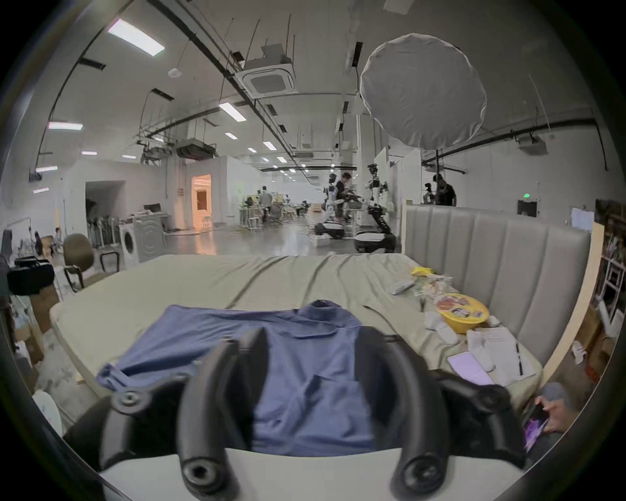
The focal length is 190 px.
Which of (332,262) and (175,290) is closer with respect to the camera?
(175,290)

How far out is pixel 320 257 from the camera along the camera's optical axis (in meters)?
1.15

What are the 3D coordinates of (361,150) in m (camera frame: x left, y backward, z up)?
(-1.582, -5.417, 3.321)

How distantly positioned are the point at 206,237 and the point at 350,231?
13.555 feet

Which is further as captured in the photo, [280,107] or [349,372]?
[280,107]

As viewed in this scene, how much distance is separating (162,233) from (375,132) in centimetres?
653.2

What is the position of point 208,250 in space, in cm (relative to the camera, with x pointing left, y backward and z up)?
(224.8, -356.8, 1.4)

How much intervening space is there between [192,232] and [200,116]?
394.1 cm

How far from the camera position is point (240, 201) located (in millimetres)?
7068

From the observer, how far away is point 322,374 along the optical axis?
1.090 ft

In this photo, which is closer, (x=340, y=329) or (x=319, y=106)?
(x=340, y=329)

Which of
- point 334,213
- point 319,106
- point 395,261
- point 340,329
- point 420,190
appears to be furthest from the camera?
point 319,106

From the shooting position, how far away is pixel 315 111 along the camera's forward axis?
19.986ft

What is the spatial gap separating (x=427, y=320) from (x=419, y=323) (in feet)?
0.10

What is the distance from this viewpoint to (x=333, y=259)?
3.661ft

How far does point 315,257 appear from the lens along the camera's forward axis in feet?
3.82

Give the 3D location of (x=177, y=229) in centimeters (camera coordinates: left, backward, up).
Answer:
(549.4, -618.3, 86.0)

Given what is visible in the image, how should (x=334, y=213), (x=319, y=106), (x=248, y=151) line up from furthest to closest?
(x=248, y=151)
(x=319, y=106)
(x=334, y=213)

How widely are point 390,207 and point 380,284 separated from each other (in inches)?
130.33

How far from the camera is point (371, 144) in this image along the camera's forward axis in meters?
5.32

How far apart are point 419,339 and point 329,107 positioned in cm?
792.8

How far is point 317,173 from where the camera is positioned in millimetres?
6952

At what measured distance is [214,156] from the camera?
636.2cm
